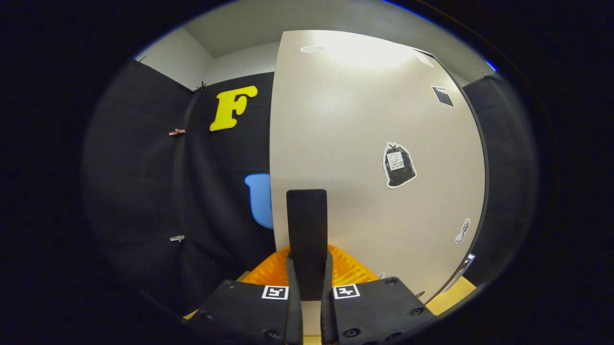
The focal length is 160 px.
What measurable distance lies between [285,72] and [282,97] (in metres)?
0.052

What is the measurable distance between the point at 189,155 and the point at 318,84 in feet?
2.625

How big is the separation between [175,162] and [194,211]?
1.024ft

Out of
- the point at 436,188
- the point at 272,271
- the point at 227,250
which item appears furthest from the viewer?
the point at 227,250

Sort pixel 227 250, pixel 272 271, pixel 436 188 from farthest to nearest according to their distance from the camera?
pixel 227 250
pixel 436 188
pixel 272 271

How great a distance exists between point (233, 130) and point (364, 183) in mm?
734

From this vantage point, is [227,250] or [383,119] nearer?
[383,119]

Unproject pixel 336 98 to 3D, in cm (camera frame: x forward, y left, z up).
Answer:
(15.4, -3.3, 10.1)

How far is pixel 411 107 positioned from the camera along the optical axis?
147 millimetres

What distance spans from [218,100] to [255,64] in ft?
1.371

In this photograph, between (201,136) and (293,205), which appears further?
(201,136)

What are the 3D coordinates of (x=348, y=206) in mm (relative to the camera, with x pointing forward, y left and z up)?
(150, -41, -35)

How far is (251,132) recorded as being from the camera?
0.683 m

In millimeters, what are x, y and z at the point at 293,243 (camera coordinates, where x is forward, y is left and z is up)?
(112, 12, -61)

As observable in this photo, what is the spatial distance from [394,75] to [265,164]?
0.632m

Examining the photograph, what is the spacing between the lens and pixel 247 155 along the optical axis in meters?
0.679

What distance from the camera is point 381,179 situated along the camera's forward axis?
0.149 meters

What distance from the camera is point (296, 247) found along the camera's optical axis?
11.1 centimetres

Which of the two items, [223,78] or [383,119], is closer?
[383,119]

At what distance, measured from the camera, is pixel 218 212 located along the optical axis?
2.133 ft

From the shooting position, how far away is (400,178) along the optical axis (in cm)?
14.8

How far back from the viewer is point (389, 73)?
150 mm

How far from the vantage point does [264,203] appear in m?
0.669
